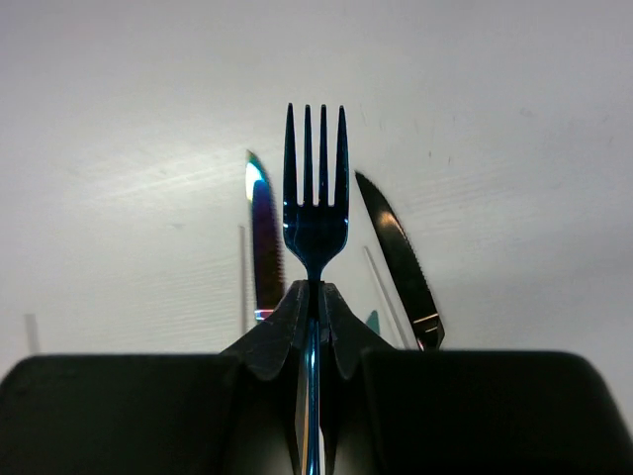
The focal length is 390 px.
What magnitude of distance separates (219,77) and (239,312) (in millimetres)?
150

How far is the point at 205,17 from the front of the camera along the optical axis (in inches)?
9.55

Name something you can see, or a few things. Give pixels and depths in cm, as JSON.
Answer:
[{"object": "purple knife", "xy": [263, 237], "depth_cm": 24.9}, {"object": "black knife", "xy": [401, 257], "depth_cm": 24.0}, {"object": "blue fork", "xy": [316, 213], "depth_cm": 14.0}]

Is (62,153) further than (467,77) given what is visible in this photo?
Yes

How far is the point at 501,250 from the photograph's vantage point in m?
0.237

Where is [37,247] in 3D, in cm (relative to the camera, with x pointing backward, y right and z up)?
(-26.5, -18.9, -0.8)

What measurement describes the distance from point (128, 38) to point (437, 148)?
0.209m

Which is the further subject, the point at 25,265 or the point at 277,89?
the point at 25,265

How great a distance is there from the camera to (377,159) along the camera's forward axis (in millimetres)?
240

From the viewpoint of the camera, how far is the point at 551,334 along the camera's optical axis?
9.37 inches

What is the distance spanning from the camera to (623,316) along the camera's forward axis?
0.233 meters

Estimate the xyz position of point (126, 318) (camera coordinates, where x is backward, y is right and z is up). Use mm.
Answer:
(-263, -127, -56)

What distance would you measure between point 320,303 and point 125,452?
90mm

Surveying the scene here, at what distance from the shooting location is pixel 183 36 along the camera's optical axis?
0.803ft

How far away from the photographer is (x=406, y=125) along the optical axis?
0.236m

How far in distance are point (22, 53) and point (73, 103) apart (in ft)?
0.157

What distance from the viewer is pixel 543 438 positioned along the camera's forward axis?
2.9cm
